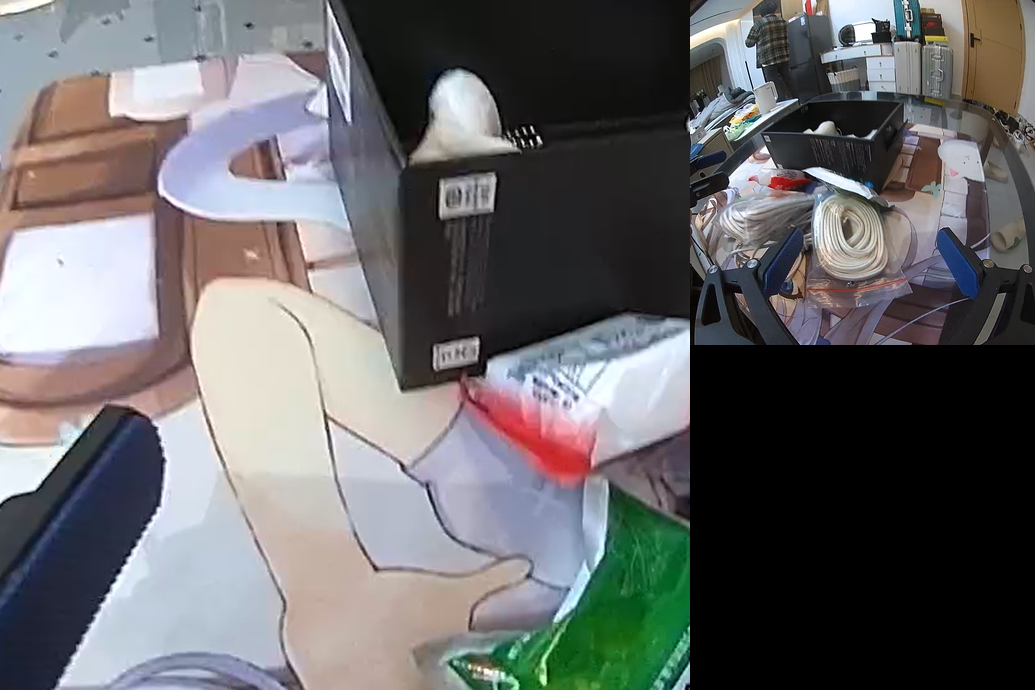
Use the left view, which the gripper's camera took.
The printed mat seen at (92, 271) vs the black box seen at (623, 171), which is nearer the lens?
black box
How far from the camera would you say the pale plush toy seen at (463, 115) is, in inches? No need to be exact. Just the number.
10
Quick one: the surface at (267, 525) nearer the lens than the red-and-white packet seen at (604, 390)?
No
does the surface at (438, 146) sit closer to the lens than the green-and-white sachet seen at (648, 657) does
No
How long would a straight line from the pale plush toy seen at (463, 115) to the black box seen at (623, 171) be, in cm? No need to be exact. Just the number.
9
